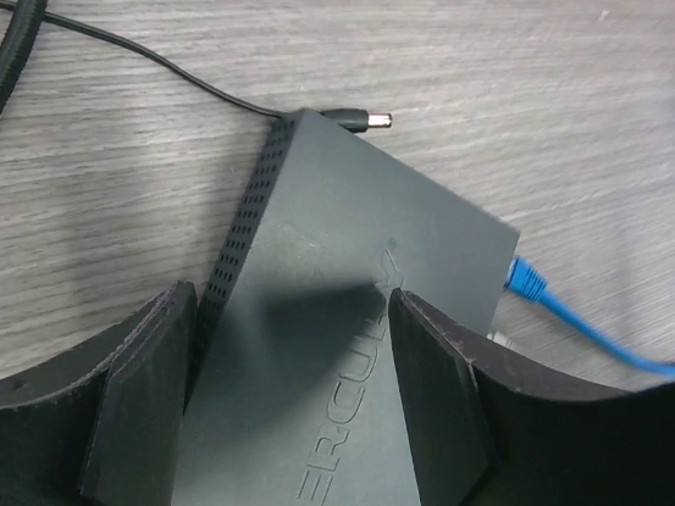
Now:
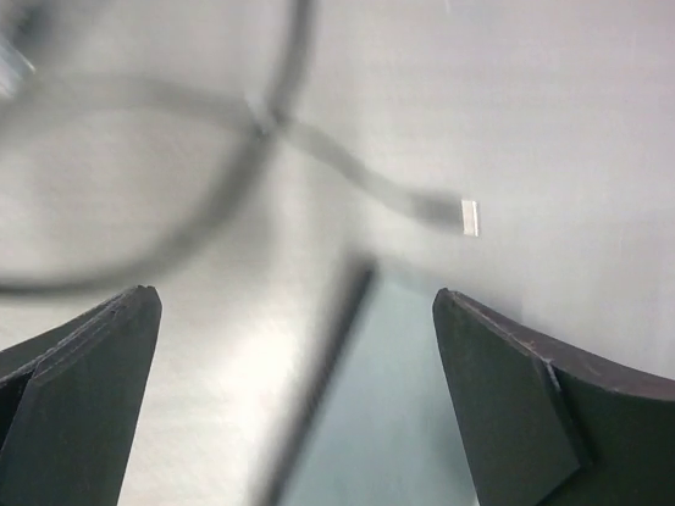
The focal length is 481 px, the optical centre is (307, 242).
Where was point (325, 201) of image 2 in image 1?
[155, 124]
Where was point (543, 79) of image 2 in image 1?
out of view
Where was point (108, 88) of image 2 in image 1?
out of view
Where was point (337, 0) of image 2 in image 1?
out of view
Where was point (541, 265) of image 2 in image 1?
[473, 187]
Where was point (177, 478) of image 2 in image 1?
out of view
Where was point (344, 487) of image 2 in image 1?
out of view
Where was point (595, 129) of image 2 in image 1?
[505, 3]
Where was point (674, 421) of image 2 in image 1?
on the gripper
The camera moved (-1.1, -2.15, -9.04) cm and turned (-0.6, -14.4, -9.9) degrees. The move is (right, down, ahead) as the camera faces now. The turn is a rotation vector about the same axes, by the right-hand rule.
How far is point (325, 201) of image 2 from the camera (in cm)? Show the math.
Same point in image 1: (155, 124)
Lens distortion: small
With the camera's turn undone = (155, 124) rotated by (0.6, 14.4, 9.9) degrees = (302, 110)
Shift in y = 110 - 201 = -91 px
Pixels from centre = 110 - 242 = -132 px
Depth = (focal length × move down - pixels from centre × move ahead) / shift = (481 × (-2.15) - (-132) × (-9.04)) / (-91) = (-1034.15 - 1193.28) / (-91) = -2227.43 / (-91) = 24.5 cm
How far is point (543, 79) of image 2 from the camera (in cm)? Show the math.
Same point in image 1: out of view, so can't triangulate
Depth by eye ≈ 25.4 cm
